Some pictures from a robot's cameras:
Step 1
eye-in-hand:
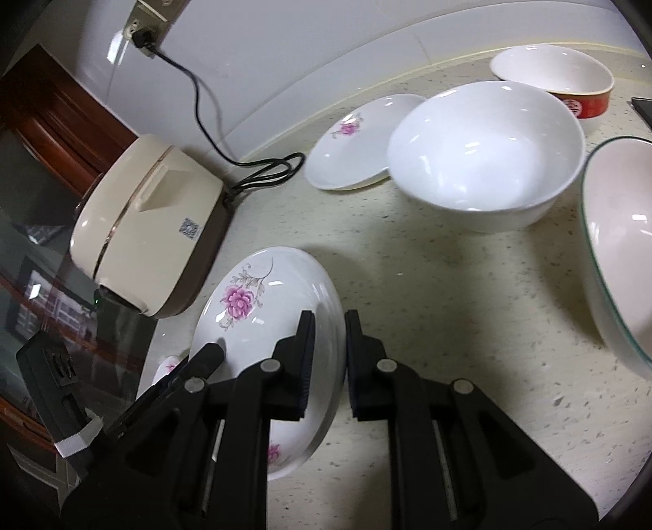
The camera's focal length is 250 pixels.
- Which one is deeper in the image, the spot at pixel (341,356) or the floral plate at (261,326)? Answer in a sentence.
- Between the floral plate at (261,326) and the spot at pixel (341,356), the object deeper in the scene is the floral plate at (261,326).
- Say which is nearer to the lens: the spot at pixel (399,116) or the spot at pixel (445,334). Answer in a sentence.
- When the spot at pixel (399,116) and the spot at pixel (445,334) are compared by distance to the camera, the closer is the spot at pixel (445,334).
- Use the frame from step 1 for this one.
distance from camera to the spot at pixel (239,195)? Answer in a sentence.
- The spot at pixel (239,195) is at a depth of 432 millimetres.
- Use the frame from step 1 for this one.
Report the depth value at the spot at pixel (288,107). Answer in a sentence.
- The spot at pixel (288,107) is at a depth of 305 millimetres.
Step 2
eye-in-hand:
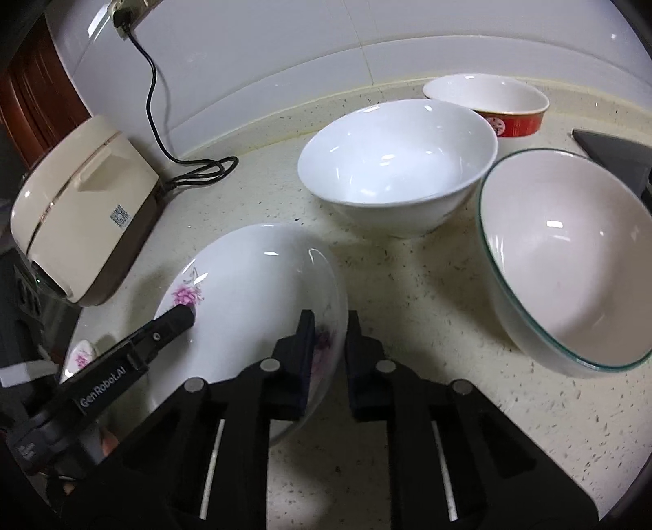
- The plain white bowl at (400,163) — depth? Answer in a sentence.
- The plain white bowl at (400,163) appears at a camera distance of 162 millimetres.
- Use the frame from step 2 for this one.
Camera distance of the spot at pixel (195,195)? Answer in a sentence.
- In camera coordinates, the spot at pixel (195,195) has a depth of 320 millimetres.
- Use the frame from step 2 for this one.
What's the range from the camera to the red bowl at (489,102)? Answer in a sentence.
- Seen from the camera, the red bowl at (489,102) lies at a depth of 164 millimetres.
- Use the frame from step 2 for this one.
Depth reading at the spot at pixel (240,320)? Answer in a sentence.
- The spot at pixel (240,320) has a depth from the camera of 151 millimetres.
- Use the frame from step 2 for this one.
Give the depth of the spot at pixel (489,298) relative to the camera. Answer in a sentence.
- The distance from the camera to the spot at pixel (489,298) comes out to 106 millimetres.
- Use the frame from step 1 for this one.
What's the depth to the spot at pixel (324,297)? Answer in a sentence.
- The spot at pixel (324,297) has a depth from the camera of 133 millimetres.
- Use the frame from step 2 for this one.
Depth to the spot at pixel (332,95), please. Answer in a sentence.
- The spot at pixel (332,95) lies at roughly 264 millimetres from the camera.
